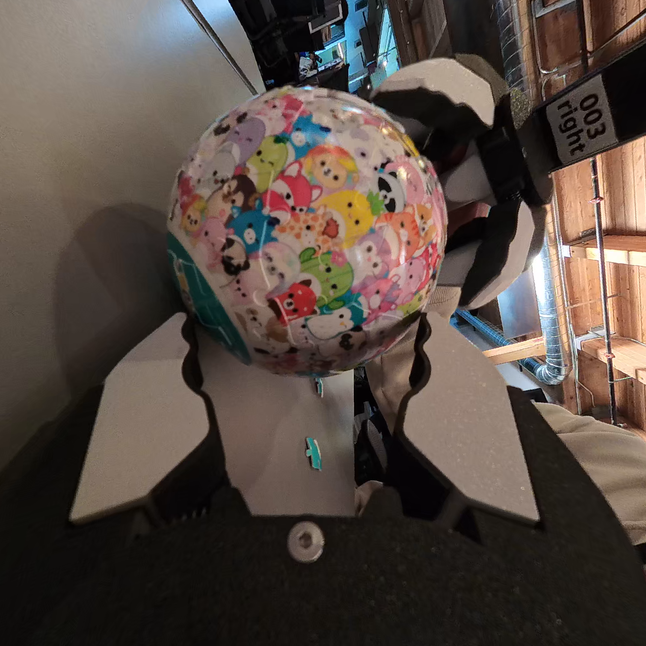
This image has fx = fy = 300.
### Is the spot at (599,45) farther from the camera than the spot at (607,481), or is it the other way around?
The spot at (599,45).

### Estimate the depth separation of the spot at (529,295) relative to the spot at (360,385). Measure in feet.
8.8 ft.

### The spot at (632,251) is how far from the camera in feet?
9.6 ft.

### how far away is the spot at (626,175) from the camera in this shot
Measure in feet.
10.5 ft.

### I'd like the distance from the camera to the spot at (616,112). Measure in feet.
0.6 ft.

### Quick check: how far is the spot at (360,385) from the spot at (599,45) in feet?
13.6 ft.

